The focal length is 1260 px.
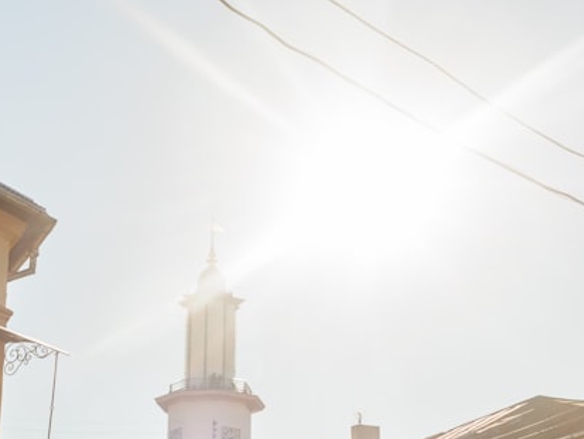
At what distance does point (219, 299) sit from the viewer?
61.9 metres

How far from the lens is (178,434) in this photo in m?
58.0

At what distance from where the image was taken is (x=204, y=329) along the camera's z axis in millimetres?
60580

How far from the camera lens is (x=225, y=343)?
59917 mm

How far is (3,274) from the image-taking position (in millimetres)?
20773

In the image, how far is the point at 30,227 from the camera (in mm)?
21335
